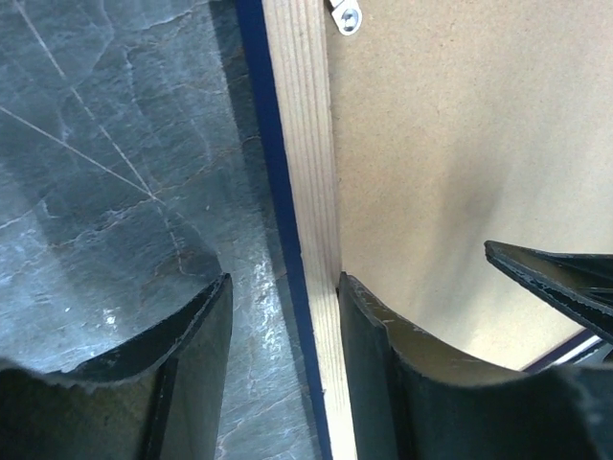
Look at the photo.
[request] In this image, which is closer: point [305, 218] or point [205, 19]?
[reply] Point [205, 19]
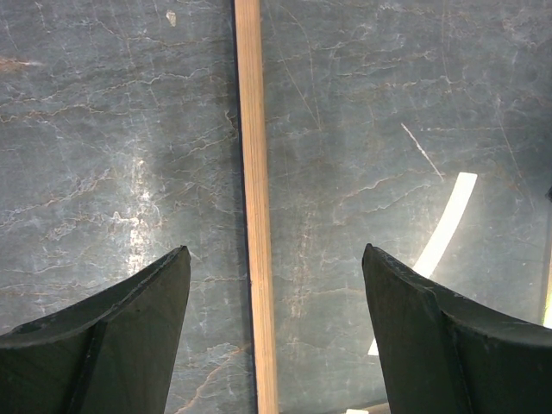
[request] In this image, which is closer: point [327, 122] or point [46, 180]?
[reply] Point [46, 180]
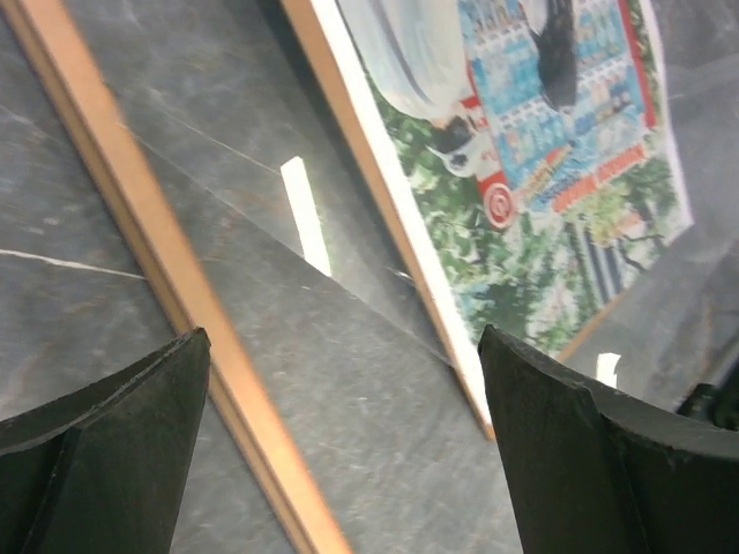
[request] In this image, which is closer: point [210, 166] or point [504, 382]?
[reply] Point [504, 382]
